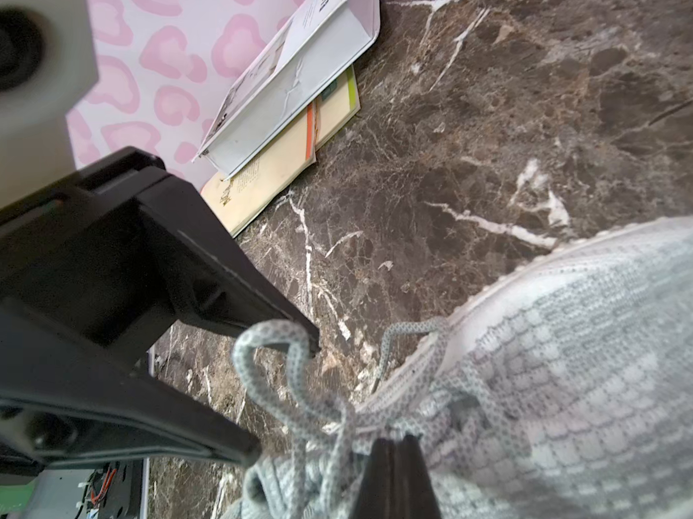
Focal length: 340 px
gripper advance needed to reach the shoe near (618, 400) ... 0.7 cm.
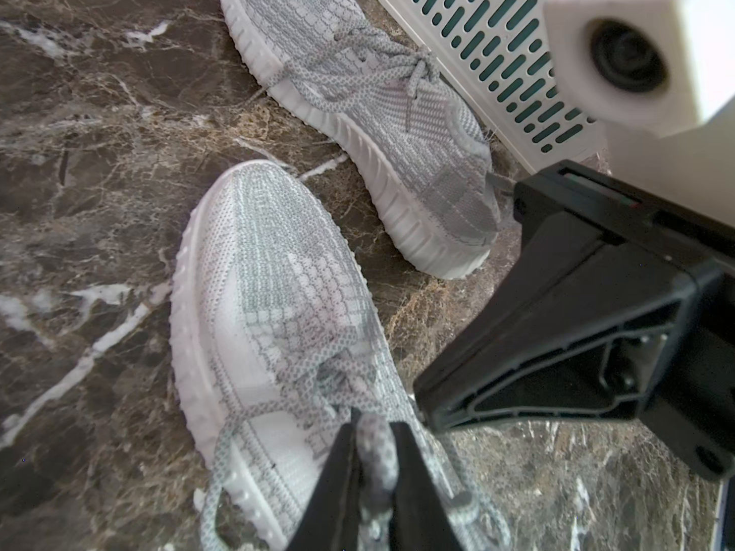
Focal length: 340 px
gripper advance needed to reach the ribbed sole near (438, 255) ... 12.1 cm.
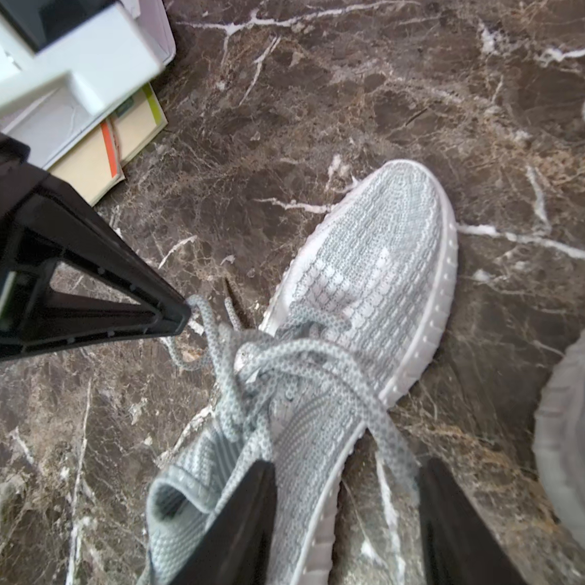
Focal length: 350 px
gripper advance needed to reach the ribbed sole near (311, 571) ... 2.0 cm.
